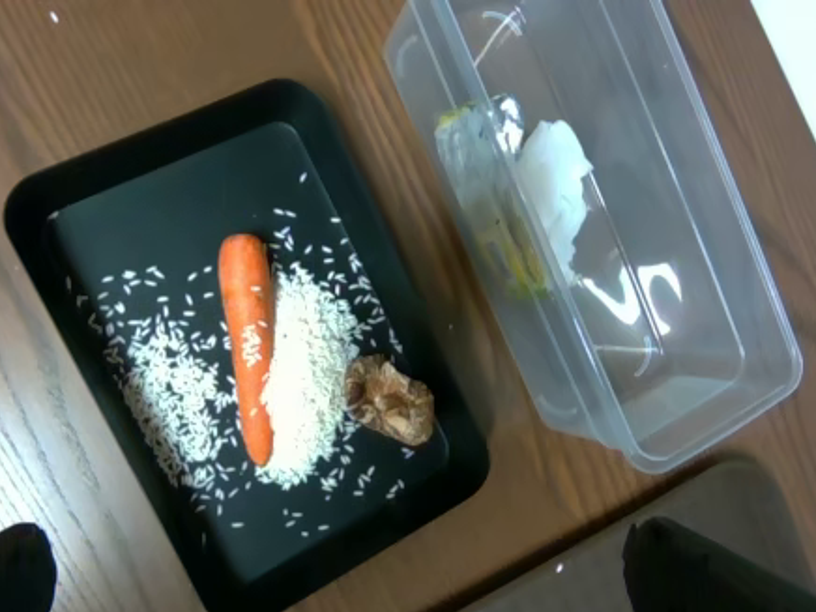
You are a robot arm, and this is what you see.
Prompt: If I wanted my jaws lined up with the carrot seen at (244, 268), how far would I slide sideways?
A) right 5.6cm B) left 5.6cm
Response: B

Prompt: If I wanted my jaws lined up with the black tray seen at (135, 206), how far would I slide sideways?
A) right 12.3cm B) left 12.3cm
Response: B

Prompt: What forward distance along the tool axis separates the fingertips from the black tray?
A) 28.9cm B) 63.0cm
Response: A

